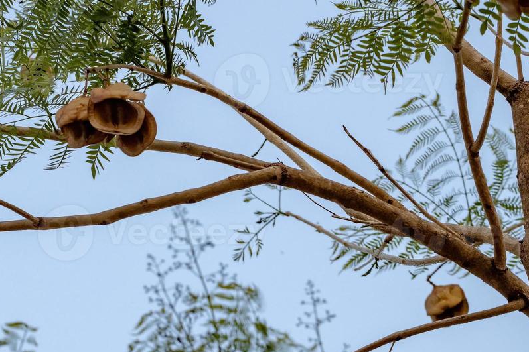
**Question:** The tree branch near column 474, row 148 — how wide is it in reality (inches)?
**Answer:** ~0.4 inches.

**Question:** The dried seed pod cluster near column 109, row 119 length (inches)?
**Answer:** ~3.2 inches.

**Question:** Length of the tree branch near column 474, row 148 (inches)?
**Answer:** ~9.5 inches.

